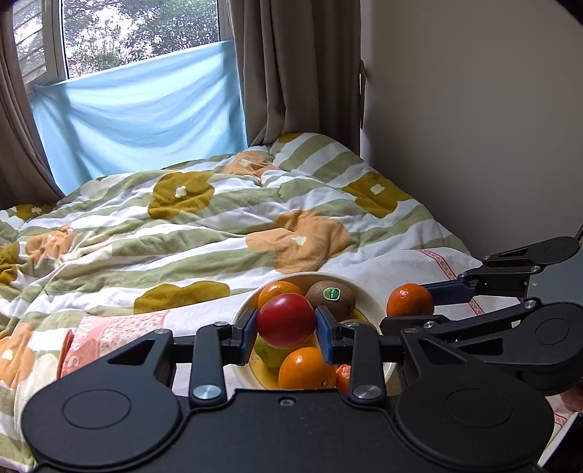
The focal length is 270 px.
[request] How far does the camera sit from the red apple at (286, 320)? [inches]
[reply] About 5.4 inches from the camera.
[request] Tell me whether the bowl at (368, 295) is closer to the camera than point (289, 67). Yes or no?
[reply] Yes
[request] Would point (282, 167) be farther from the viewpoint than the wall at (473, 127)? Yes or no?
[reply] Yes
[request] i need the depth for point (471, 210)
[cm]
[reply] I'd estimate 82.1 centimeters.
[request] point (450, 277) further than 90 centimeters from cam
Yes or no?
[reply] No
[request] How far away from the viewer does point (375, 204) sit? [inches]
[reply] Its depth is about 34.1 inches.
